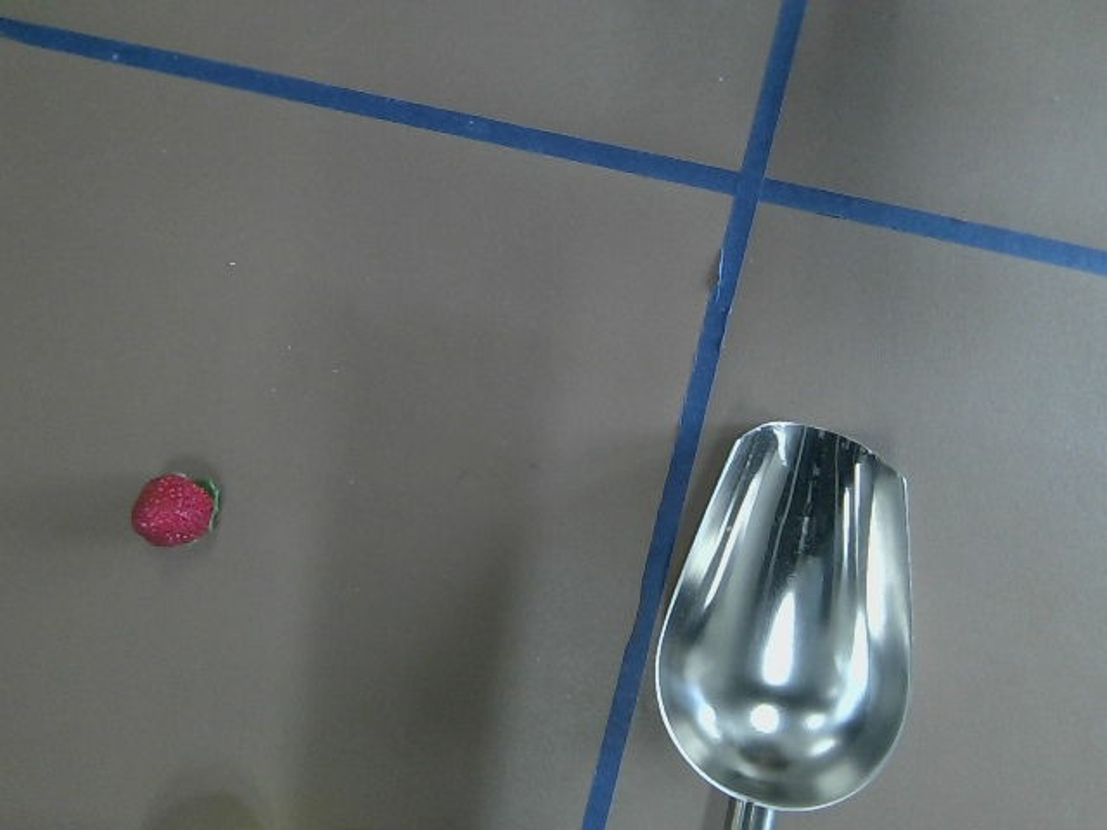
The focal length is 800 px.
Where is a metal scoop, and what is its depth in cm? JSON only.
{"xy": [786, 632], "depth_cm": 32.4}
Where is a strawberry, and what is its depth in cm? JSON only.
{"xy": [175, 510], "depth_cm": 33.6}
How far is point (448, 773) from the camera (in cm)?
35.6
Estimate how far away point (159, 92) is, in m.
0.356
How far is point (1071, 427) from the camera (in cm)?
33.3
